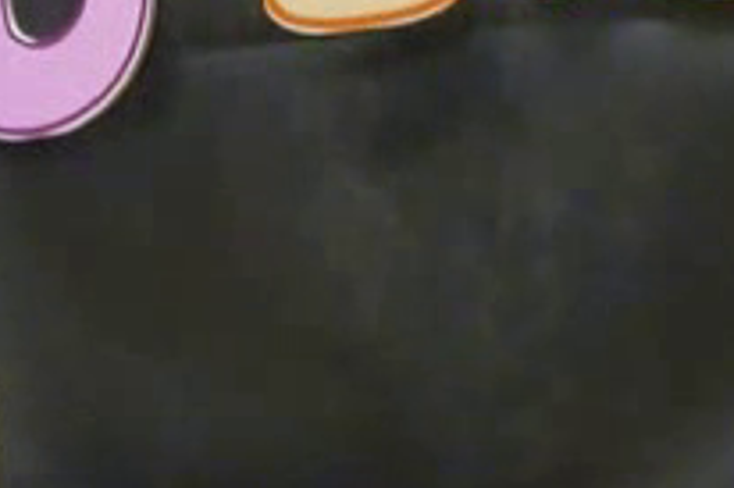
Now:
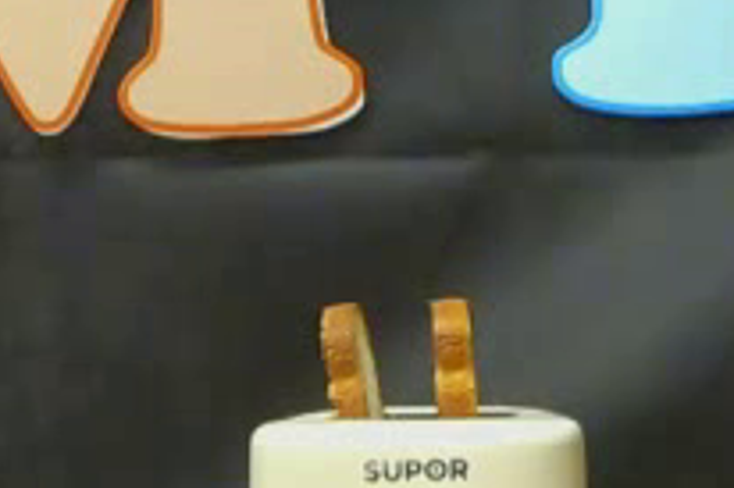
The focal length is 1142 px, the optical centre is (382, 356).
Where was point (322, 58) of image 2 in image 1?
out of view
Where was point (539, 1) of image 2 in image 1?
out of view
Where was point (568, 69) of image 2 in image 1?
out of view
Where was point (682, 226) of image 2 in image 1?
out of view
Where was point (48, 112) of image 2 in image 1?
out of view
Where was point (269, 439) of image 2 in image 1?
out of view
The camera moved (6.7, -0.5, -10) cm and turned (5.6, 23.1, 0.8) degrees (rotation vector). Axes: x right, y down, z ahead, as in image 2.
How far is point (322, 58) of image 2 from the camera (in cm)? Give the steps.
Same point in image 1: out of view, so can't triangulate
Depth ≈ 79.4 cm
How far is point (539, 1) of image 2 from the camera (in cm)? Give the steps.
Same point in image 1: out of view, so can't triangulate
Depth ≈ 79.1 cm
